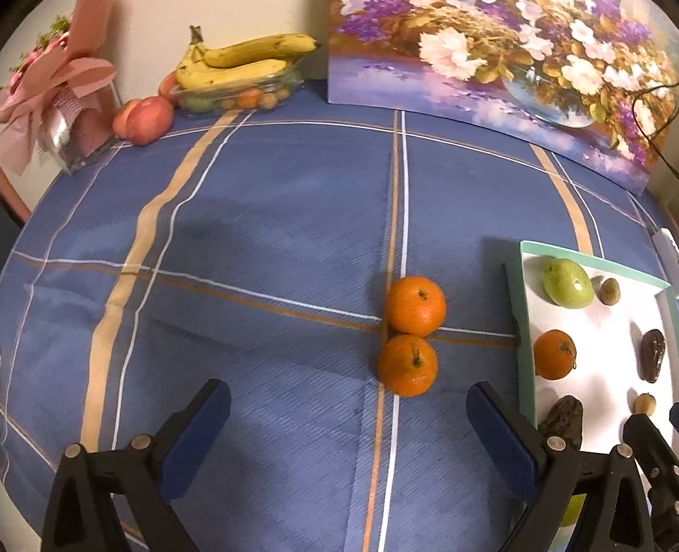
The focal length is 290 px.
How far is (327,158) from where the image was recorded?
0.869 ft

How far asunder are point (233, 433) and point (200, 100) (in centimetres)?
40.9

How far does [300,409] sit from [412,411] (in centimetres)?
6.8

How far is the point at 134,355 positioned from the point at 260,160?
0.216 meters

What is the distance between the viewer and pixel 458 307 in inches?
7.47

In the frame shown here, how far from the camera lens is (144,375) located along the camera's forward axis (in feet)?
0.531

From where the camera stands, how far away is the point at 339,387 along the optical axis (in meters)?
0.164

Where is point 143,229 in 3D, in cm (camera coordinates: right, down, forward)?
(-19.1, -4.9, 22.7)

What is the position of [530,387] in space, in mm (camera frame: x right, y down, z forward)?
(119, 67, 137)

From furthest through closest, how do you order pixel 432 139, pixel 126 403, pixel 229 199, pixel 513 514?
pixel 432 139 > pixel 229 199 > pixel 126 403 > pixel 513 514

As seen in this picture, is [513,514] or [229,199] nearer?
[513,514]

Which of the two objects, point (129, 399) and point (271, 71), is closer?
point (129, 399)

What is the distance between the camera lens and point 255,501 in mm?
125

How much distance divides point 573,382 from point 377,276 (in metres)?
0.182

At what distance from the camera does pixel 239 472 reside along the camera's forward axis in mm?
135

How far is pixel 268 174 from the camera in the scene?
0.835 feet

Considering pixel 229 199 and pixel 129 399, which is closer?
pixel 129 399

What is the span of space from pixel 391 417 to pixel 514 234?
189mm

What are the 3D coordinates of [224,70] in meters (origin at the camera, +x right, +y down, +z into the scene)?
(-0.157, -0.285, 0.291)

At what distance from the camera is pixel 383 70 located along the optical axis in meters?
0.289

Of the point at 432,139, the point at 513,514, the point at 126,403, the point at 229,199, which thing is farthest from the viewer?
the point at 432,139

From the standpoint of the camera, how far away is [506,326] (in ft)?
0.596

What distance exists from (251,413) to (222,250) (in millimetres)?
127
